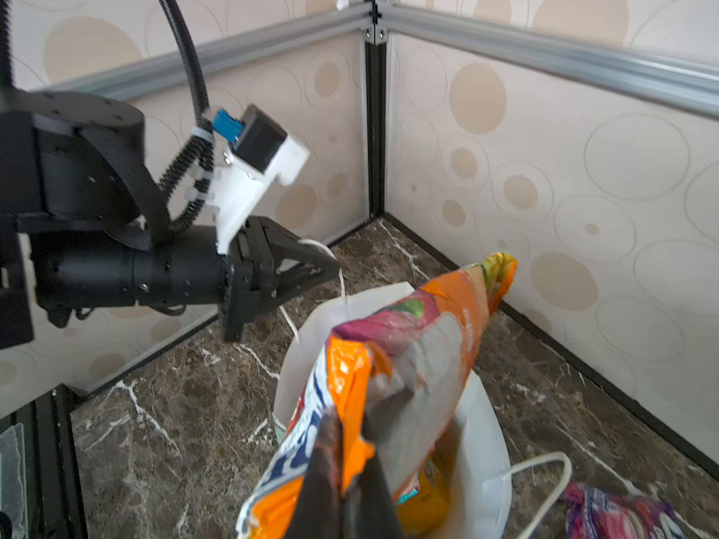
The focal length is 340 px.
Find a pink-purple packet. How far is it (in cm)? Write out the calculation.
Pixel: (615, 513)
Edge pixels: (567, 511), (675, 511)
Apparent size = 675 - 567 = 108 px
Physical size: about 13.1 cm
Depth = focal length * physical size / apparent size = 340 * 13.1 / 108 = 41.2 cm
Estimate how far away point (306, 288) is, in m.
0.299
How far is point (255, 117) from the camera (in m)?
0.213
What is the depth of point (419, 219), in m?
0.792
